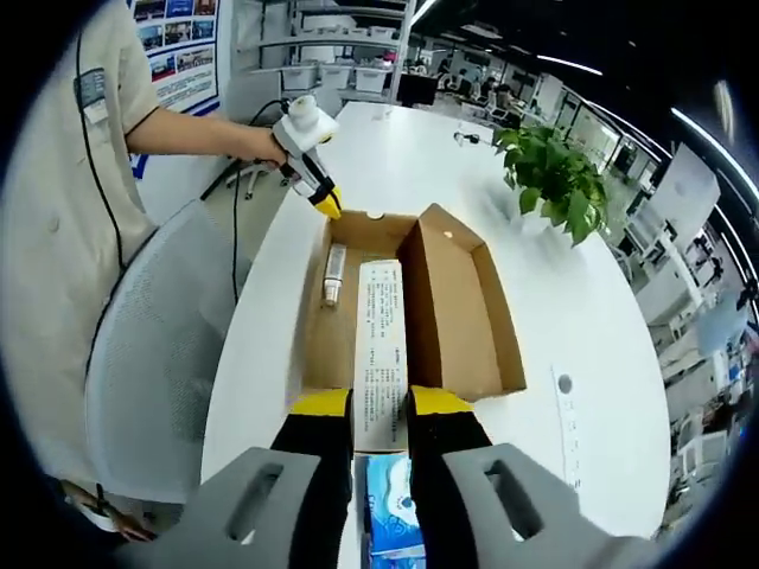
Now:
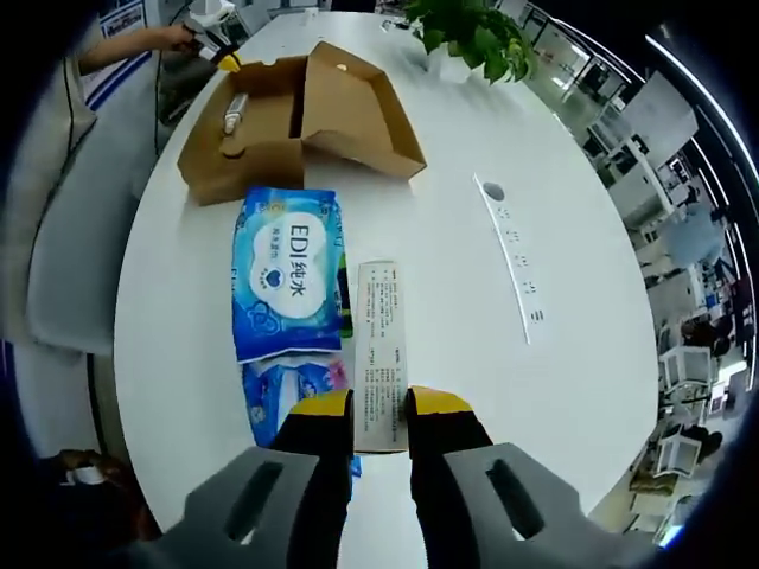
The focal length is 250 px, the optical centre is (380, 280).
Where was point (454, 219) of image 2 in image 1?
[534, 423]
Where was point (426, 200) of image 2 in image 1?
[516, 409]
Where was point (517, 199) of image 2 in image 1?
[581, 386]
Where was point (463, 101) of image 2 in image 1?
[541, 258]
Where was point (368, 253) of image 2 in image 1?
hidden
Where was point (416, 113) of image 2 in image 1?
[509, 293]
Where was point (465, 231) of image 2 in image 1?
[540, 432]
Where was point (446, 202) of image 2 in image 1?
[530, 406]
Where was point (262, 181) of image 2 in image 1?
hidden
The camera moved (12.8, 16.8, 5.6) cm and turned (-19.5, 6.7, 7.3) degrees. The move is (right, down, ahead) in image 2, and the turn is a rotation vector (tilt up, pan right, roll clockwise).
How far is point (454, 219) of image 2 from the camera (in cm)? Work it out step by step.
In image 1: (534, 423)
Lens distortion: too large to triangulate
Depth by eye ≈ 33.0 cm
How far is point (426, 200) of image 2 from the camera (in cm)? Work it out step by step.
In image 1: (516, 409)
Lens distortion: too large to triangulate
Depth by eye ≈ 33.2 cm
